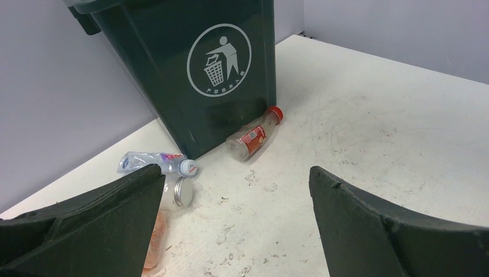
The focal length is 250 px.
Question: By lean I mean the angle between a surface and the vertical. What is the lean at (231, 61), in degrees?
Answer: 4°.

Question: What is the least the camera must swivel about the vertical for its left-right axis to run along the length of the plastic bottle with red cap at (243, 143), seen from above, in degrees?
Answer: 43°.

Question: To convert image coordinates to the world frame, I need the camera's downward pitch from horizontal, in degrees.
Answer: 44°.

